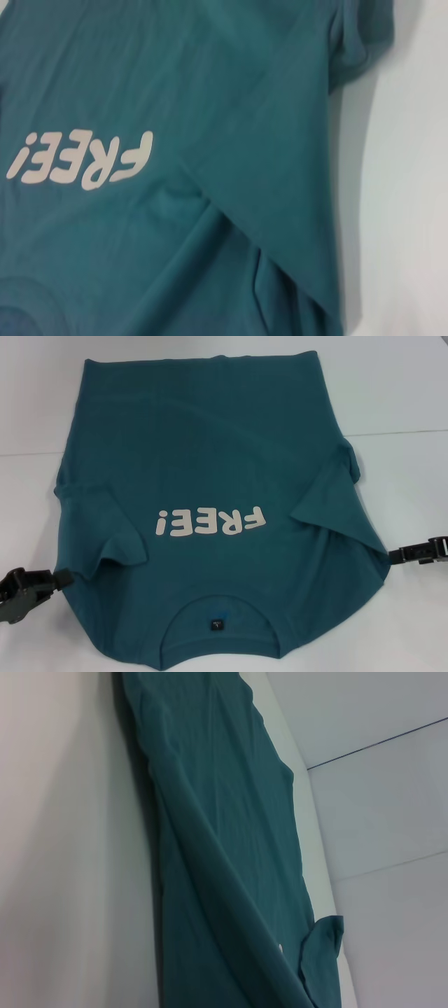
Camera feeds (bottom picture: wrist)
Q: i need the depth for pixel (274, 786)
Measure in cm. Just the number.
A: 70.4
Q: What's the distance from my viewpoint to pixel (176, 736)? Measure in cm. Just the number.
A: 36.8
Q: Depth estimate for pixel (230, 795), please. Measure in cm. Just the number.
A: 46.6
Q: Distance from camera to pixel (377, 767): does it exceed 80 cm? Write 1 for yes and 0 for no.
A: 1
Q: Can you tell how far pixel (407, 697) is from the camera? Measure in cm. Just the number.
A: 105.3
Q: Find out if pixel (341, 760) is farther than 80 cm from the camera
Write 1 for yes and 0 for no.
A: 1
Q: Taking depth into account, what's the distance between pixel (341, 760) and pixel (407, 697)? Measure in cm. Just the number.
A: 22.7
